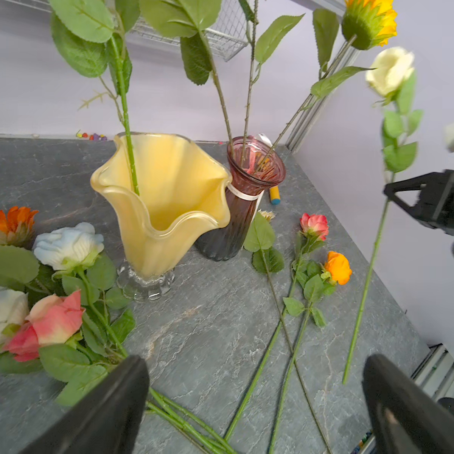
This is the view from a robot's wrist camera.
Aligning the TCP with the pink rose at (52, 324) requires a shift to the left.
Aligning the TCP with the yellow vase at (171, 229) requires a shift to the left.
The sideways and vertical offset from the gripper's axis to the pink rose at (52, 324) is 232 mm left and 145 mm down.
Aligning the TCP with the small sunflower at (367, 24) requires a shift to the right.
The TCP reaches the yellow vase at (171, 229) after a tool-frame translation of 74 mm left, 24 mm down and 147 mm forward.
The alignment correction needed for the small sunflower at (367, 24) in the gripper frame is 158 mm right and 157 mm up.
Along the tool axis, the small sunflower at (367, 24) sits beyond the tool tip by 359 mm.
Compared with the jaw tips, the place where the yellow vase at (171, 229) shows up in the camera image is higher.
